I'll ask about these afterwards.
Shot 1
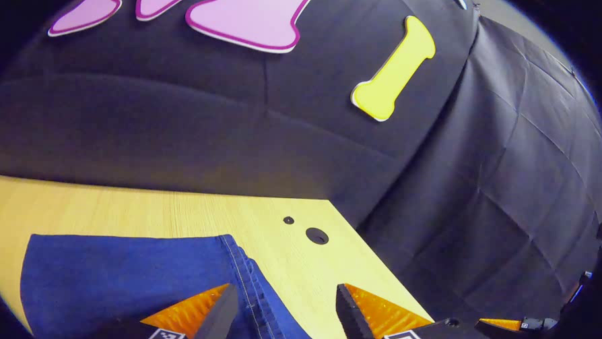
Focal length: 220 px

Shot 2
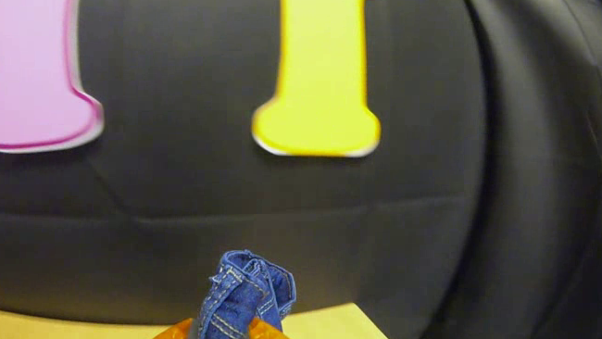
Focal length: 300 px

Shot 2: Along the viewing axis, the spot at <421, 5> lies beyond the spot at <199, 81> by 0.136 m.
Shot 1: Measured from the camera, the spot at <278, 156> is 0.370 m away.
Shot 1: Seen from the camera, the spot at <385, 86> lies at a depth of 0.362 m.
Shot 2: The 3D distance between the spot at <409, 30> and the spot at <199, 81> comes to 0.414 m.
